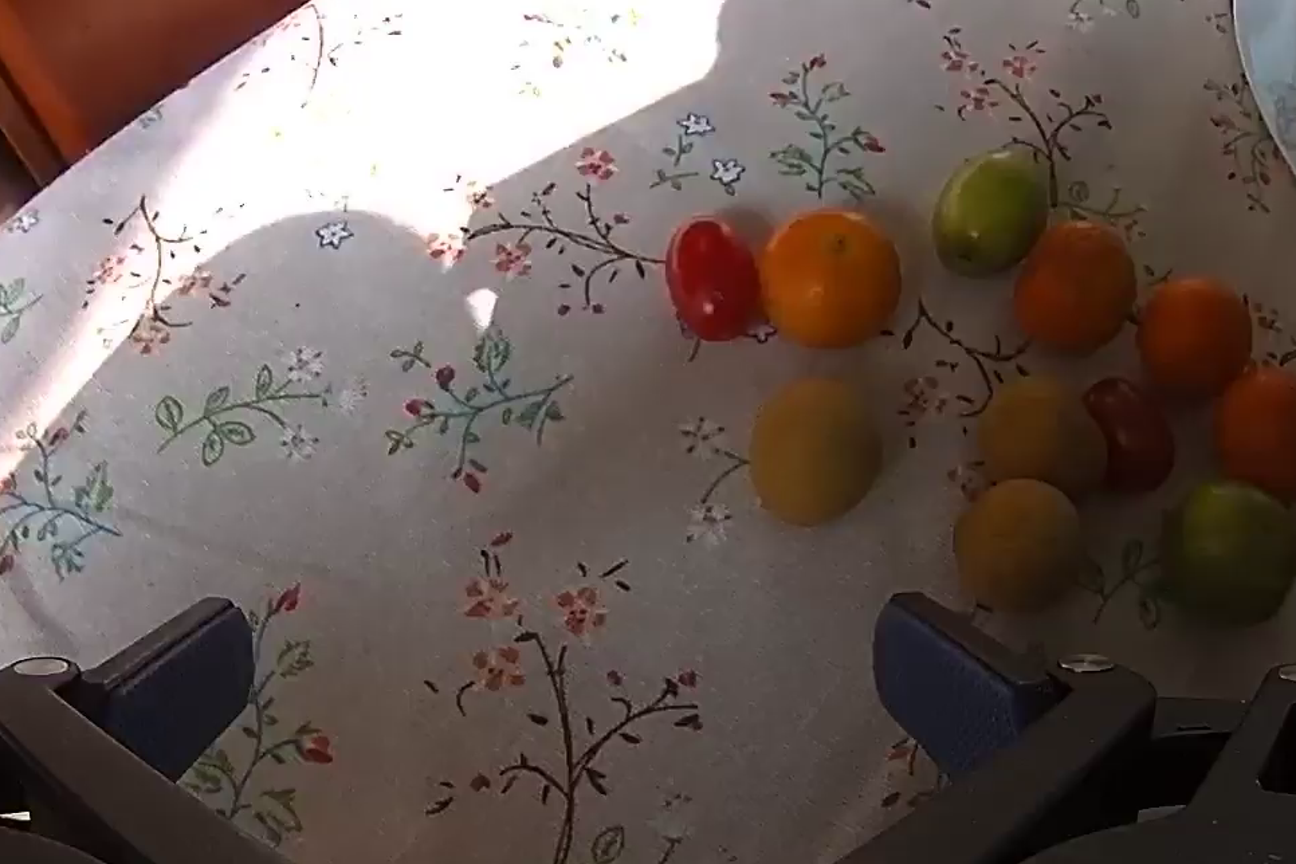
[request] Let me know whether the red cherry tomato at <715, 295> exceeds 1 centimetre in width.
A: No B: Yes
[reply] B
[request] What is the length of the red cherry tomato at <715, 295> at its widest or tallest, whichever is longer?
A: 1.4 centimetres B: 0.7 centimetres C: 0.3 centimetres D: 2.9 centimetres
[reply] D
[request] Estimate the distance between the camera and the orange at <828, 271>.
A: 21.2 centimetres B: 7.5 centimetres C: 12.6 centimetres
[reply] A
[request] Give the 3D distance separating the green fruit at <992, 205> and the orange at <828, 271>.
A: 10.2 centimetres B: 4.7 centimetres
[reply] B
